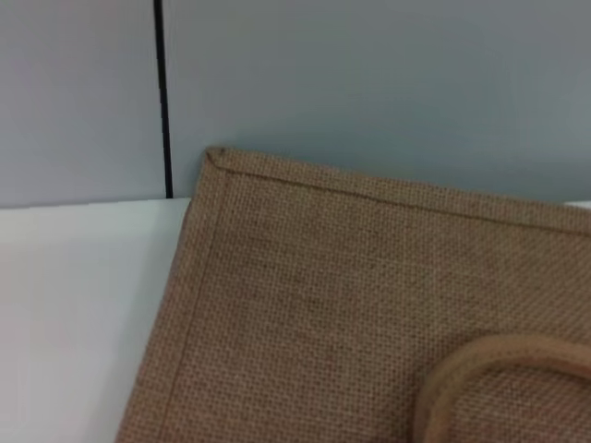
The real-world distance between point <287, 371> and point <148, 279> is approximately three inches.
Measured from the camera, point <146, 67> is ten inches away.
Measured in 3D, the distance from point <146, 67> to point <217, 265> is four inches.
